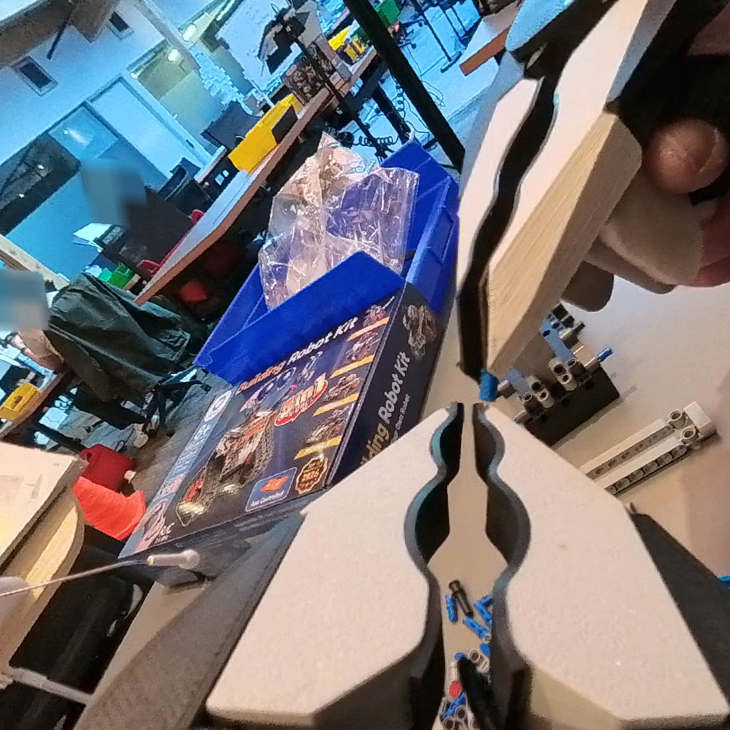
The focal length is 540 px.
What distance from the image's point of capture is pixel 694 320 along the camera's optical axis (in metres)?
0.300

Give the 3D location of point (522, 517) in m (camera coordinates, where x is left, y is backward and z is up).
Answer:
(-0.028, -0.088, -0.027)

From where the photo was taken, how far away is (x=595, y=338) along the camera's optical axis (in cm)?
35.5

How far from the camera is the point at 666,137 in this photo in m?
0.138

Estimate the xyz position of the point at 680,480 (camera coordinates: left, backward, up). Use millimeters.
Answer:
(-154, -234, -55)

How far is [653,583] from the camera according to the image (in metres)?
0.069

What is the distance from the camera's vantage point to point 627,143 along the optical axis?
130 mm

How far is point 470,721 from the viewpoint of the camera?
0.219m

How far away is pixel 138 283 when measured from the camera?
447.2 cm

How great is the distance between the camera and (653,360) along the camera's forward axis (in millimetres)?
303

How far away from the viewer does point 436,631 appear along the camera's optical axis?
68 mm

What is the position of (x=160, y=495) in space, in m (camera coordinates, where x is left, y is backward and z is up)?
(0.201, -0.588, -0.140)
